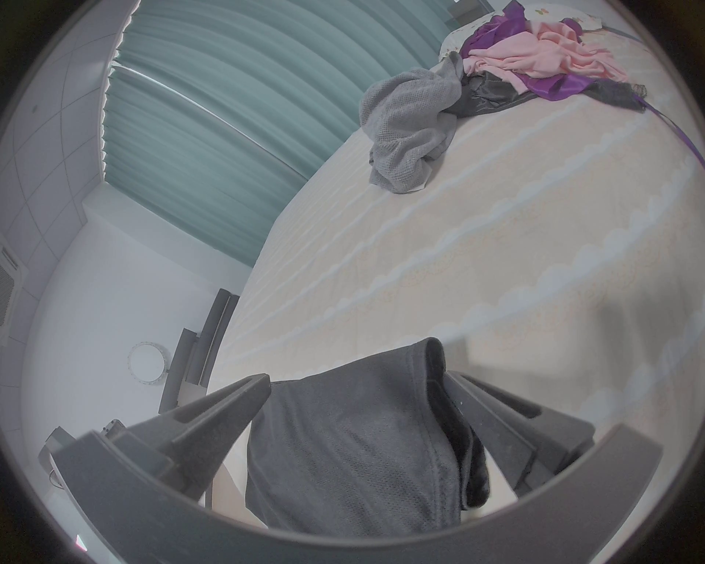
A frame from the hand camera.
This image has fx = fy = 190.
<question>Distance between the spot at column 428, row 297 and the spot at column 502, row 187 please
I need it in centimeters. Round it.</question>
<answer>approx 12 centimeters</answer>
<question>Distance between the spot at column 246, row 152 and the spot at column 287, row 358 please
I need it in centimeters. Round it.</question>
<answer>approx 170 centimeters</answer>
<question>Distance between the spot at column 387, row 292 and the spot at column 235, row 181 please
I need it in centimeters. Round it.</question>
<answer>approx 193 centimeters</answer>
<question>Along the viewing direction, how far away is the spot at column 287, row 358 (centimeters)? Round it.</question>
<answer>It's about 27 centimeters away.</answer>
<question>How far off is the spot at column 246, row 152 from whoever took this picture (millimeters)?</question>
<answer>Close to 1246 millimeters.</answer>
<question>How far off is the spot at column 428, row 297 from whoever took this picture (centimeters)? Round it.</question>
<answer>Around 15 centimeters.</answer>
